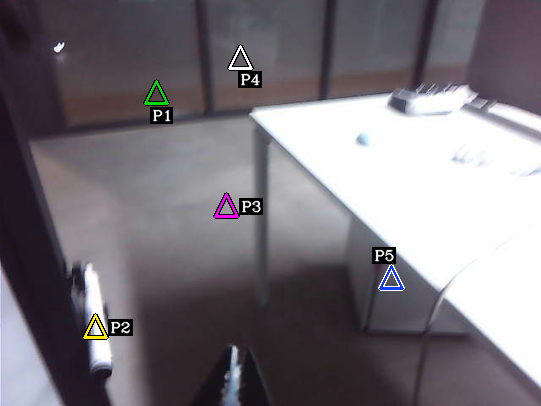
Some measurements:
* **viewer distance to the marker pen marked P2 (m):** 0.31
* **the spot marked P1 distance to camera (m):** 2.81
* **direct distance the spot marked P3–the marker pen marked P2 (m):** 1.77
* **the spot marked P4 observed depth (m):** 2.96
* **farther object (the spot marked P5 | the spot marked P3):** spot marked P3
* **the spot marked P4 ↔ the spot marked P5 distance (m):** 2.31
